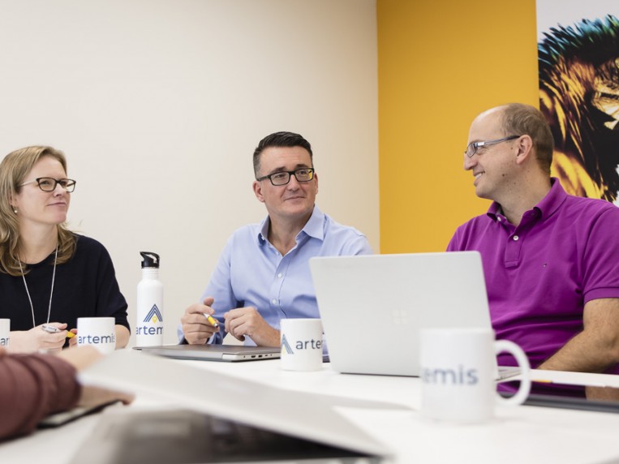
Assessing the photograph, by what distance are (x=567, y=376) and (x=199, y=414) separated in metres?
0.82

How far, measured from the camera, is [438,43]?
423 centimetres

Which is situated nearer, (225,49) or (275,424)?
(275,424)

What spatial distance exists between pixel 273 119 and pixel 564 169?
5.45 ft

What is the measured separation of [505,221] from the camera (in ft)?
6.80

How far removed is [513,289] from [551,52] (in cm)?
204

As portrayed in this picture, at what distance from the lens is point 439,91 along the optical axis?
4204 mm

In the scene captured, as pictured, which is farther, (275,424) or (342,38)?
(342,38)

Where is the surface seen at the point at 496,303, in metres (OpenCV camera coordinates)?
(0.54, 0.21, 1.99)

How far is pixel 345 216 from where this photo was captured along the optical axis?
173 inches

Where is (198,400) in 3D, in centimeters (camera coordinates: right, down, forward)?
(-9, 13, 55)

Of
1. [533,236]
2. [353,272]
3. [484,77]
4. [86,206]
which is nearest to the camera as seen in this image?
[353,272]

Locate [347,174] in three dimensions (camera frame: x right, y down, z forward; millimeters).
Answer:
(245, -372, 4432)

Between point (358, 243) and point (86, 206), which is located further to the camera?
point (86, 206)

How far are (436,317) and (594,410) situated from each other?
1.10ft

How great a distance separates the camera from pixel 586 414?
3.00ft

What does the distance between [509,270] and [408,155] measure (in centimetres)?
247

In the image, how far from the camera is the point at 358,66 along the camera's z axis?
4.57 metres

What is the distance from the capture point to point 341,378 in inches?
51.2

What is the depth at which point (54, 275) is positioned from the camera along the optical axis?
249 cm

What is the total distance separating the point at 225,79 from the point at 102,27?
74 cm

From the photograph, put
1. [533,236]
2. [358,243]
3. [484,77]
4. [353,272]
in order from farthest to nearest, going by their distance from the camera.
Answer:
1. [484,77]
2. [358,243]
3. [533,236]
4. [353,272]

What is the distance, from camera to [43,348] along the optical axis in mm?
1704
